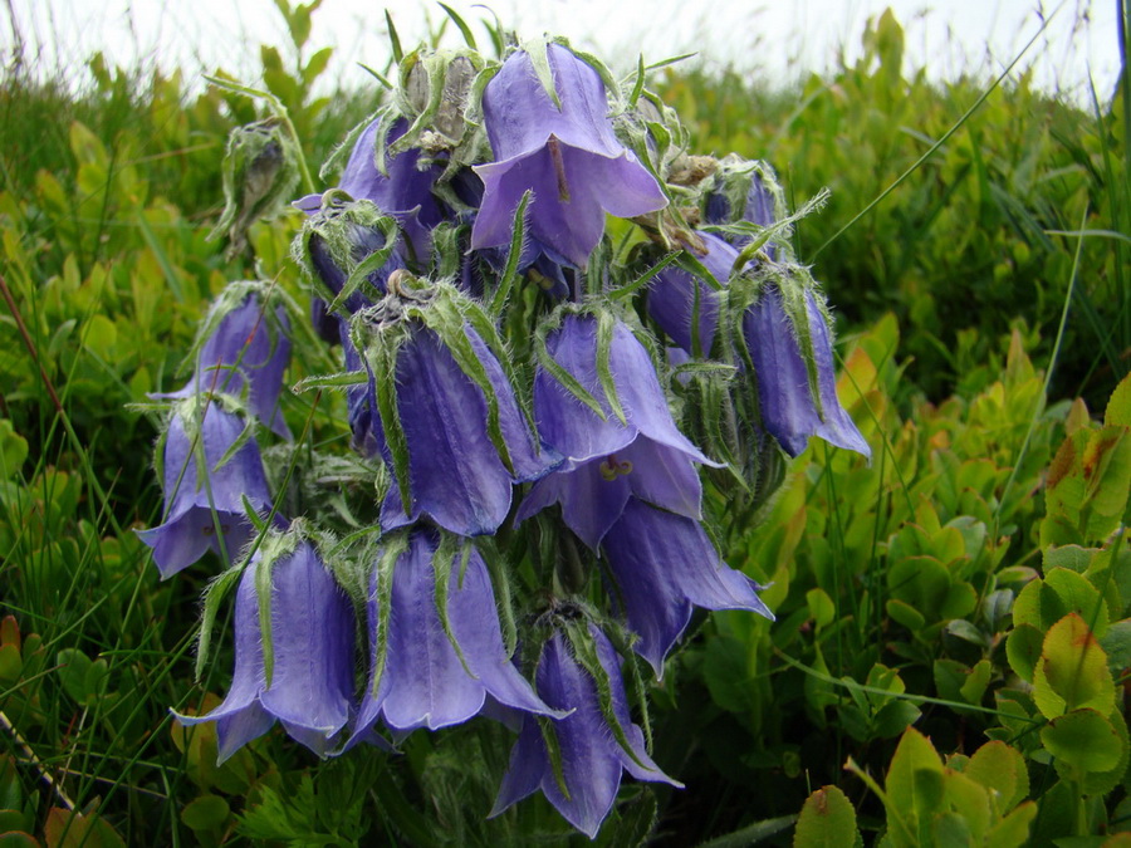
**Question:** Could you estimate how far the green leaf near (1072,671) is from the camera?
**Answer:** 8.3 in.

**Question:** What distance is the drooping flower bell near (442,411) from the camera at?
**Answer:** 8.2 in.

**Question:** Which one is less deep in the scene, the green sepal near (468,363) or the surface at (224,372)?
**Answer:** The green sepal near (468,363).

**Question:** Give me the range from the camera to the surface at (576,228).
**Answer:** 8.8 in.

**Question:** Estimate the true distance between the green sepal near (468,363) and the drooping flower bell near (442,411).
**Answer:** 0.3 in.

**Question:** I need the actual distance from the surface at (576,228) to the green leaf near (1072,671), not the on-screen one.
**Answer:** 3.8 in.

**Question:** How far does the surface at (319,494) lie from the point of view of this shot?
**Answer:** 9.9 in.

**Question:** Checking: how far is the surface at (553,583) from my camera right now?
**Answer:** 9.0 in.

